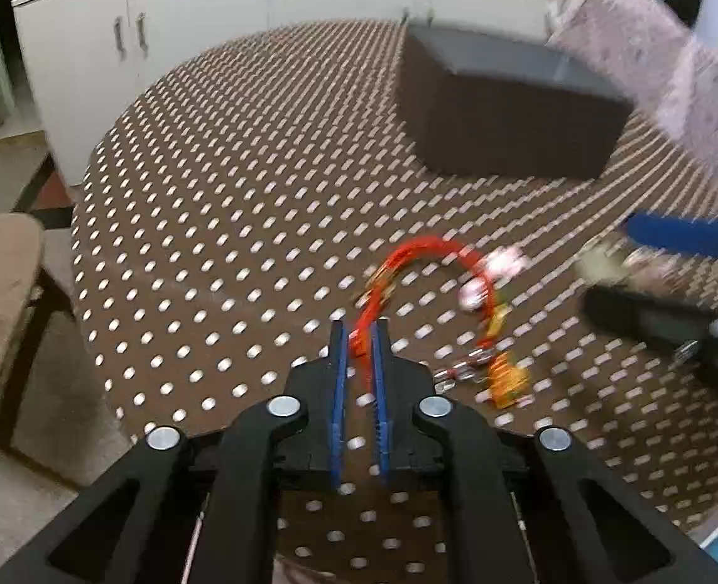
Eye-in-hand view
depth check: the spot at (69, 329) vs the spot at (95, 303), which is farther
The spot at (69, 329) is deeper.
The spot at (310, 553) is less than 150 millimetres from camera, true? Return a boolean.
True
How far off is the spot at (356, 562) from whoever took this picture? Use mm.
I'd say 96 millimetres.
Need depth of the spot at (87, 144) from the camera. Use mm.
It's about 924 millimetres away.
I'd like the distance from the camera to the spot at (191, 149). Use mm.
I'd estimate 203 millimetres.
